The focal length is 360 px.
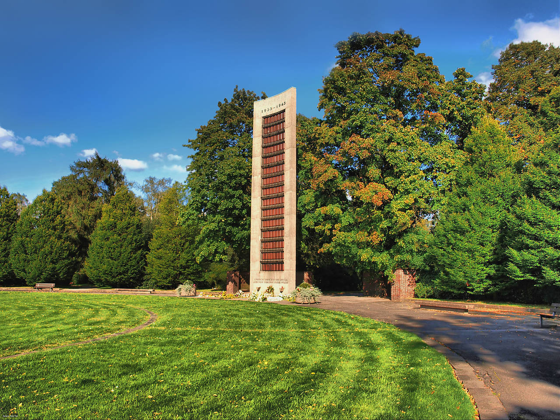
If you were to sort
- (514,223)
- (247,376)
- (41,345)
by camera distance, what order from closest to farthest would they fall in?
(247,376)
(41,345)
(514,223)

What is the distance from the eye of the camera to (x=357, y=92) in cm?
2767

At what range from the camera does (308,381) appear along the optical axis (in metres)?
6.77

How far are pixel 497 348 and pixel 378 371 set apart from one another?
4496mm

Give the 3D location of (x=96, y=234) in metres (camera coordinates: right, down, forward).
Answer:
(-20.65, 2.76, 40.00)

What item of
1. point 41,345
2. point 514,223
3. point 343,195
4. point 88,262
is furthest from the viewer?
point 88,262

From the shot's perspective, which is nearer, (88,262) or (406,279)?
(406,279)

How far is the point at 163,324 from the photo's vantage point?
1294 cm

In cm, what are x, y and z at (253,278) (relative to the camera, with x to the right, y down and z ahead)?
(-214, 545, 2823)

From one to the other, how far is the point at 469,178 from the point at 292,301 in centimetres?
1448

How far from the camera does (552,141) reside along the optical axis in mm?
19391

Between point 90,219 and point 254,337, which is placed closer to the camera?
point 254,337

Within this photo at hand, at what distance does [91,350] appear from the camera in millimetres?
8914

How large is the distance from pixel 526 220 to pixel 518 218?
0.91m

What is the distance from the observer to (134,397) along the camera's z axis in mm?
5914

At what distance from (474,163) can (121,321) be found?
23.6m

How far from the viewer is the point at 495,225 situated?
2180 centimetres

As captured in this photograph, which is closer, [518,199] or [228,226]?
[518,199]

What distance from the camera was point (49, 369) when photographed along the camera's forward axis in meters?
7.33

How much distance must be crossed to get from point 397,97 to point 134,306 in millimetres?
23722

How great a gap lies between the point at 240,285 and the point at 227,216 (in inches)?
334

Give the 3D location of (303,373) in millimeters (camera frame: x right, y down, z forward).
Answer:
(486, 3336, 7250)

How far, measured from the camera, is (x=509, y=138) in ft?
81.5
